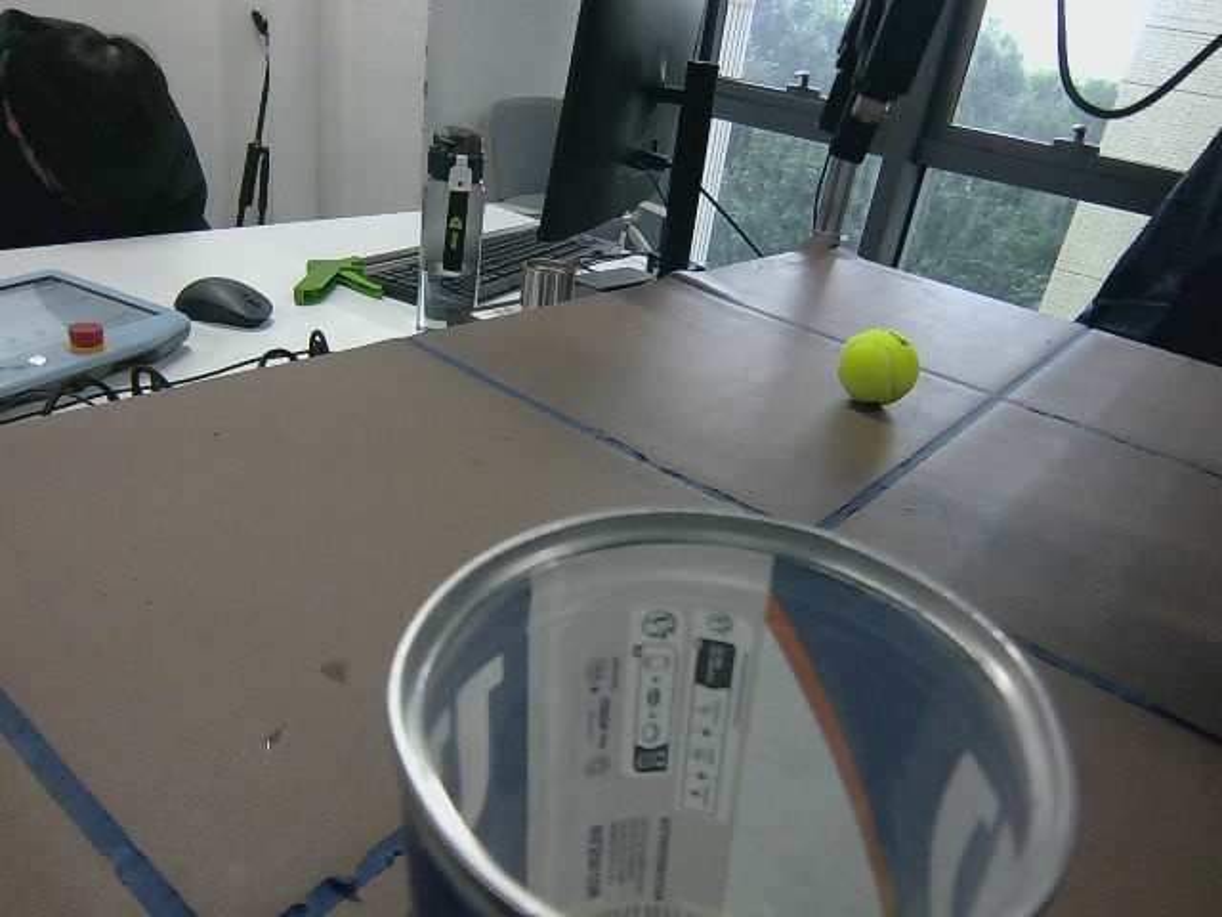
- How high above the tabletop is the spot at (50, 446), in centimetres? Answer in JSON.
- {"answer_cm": 0.0}
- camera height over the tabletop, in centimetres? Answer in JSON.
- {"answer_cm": 28.0}
